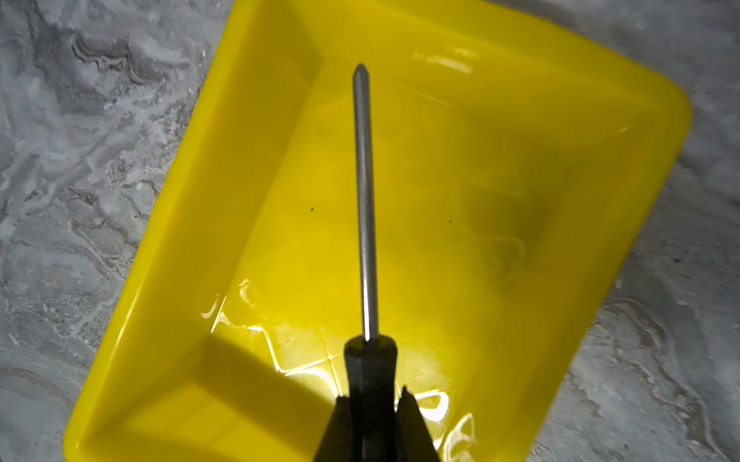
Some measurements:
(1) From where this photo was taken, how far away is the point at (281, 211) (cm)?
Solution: The camera is 21.1 cm from the point at (281, 211).
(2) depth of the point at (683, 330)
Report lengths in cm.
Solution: The depth is 16.8 cm.
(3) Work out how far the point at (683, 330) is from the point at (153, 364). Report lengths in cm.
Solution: Looks like 28.6 cm.
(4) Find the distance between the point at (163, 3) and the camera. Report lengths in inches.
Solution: That's 9.6 in.
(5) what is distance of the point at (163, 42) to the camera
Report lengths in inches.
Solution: Estimated at 9.5 in.
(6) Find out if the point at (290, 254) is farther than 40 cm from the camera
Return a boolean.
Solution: false
